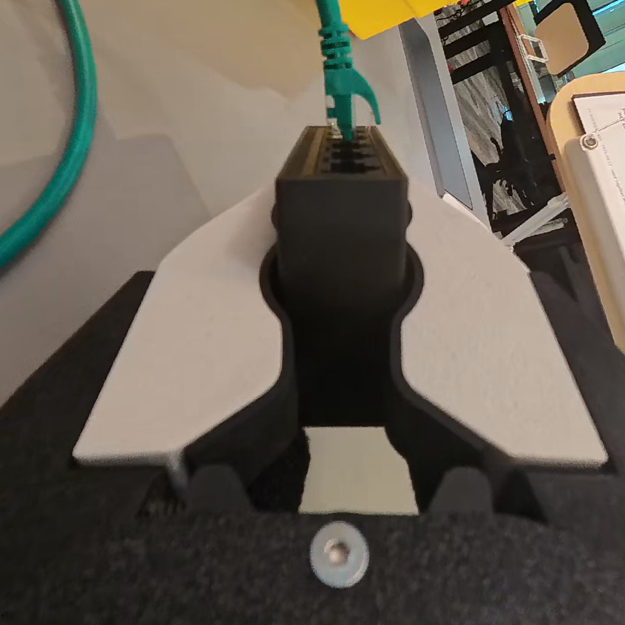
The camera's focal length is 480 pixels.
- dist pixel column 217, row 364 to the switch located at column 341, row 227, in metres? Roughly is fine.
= 0.03
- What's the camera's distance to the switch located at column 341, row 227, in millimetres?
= 85
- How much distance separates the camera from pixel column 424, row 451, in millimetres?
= 76
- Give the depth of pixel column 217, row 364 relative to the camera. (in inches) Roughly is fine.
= 3
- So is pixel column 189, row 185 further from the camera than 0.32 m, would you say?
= no
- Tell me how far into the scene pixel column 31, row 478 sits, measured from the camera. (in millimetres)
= 67
